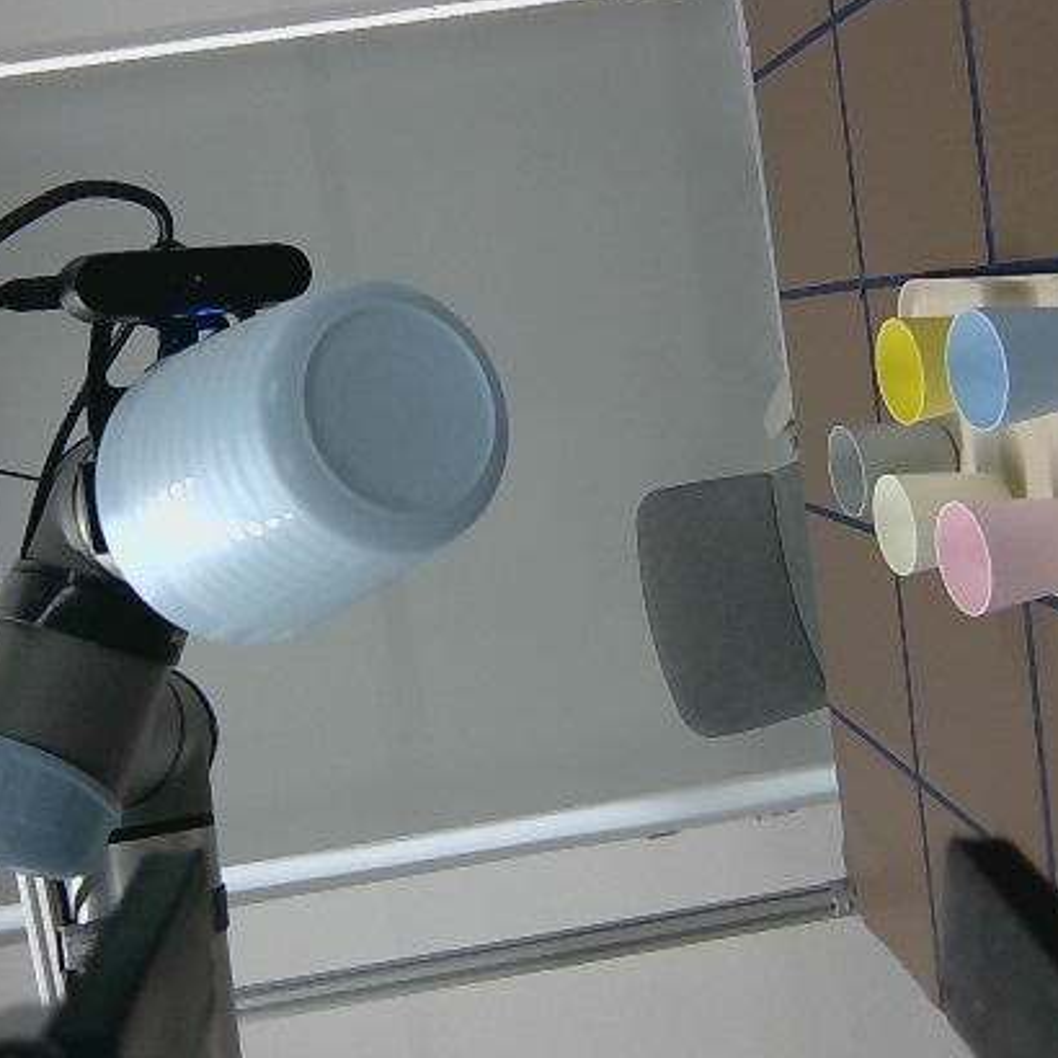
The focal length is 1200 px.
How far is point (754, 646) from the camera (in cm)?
198.4
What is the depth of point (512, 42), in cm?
247.9
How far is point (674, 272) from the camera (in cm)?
252.4
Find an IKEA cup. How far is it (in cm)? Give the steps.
Pixel: (1023, 362)
Edge pixels: (1033, 308), (1033, 416)
Apparent size = 416 - 308 = 108 px
Physical size ≈ 6.5 cm
Depth = focal length × physical size / apparent size = 1200 × 6.5 / 108 = 72.2 cm
